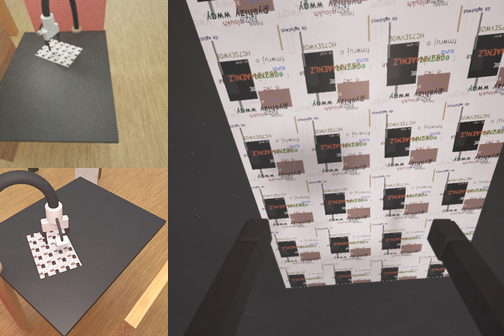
How far is the surface at <199, 312> from where the picture was taken, in millimeters? Roughly is fine.
Answer:
roughly 66 mm
Is the surface at <402, 224> more in the foreground than the surface at <437, 65>? (yes/no)
Answer:
no
Say which is more distant from the camera: the surface at <264, 41> or the surface at <313, 288>.
Answer:
the surface at <313, 288>
